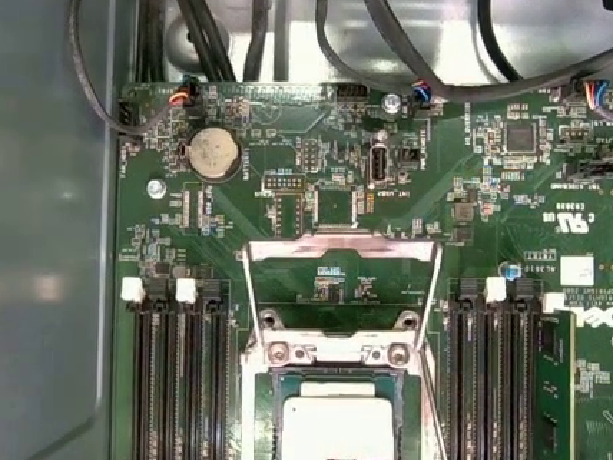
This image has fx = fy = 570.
Compute the depth of the spot at pixel (335, 338) in camera coordinates.
=> 21.3 cm.
Verify: the spot at pixel (454, 132) has smaller depth from the camera than the spot at pixel (36, 43).
=> Nope.
distance from the spot at pixel (454, 132) to the spot at pixel (312, 198)?
=> 6.3 cm.
Q: distance between the spot at pixel (36, 43) and the spot at pixel (401, 404)?
=> 17.9 cm.
please estimate depth for the spot at pixel (98, 254)
=> 22.1 cm.
Not the pixel distance, the real one: how far is the spot at pixel (335, 338) from the spot at pixel (153, 15)?
=> 16.1 cm.
If I'm looking through this camera, how far away is the spot at pixel (401, 404)?
=> 21.9 cm.
